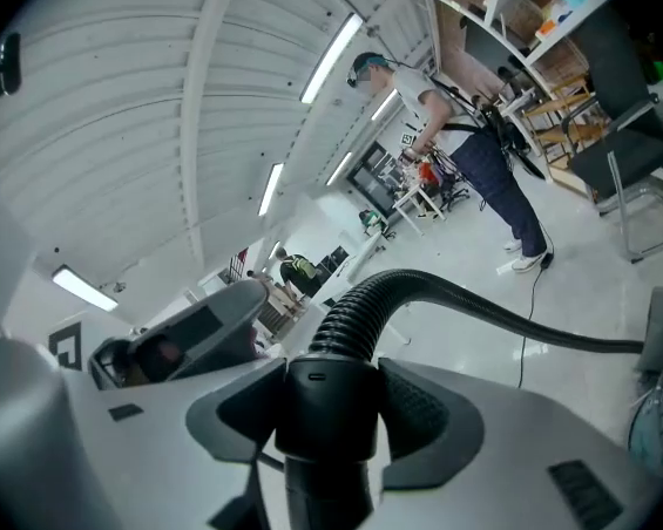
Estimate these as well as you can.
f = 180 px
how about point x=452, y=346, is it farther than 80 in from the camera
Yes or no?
No.
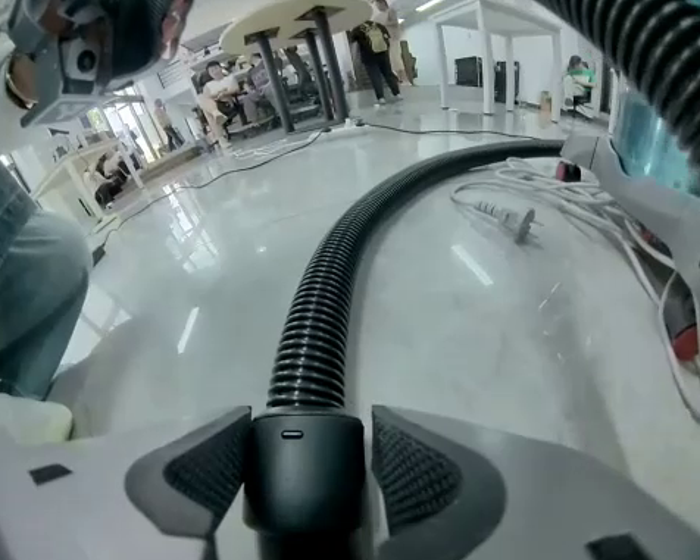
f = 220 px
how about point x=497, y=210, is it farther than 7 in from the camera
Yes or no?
Yes.
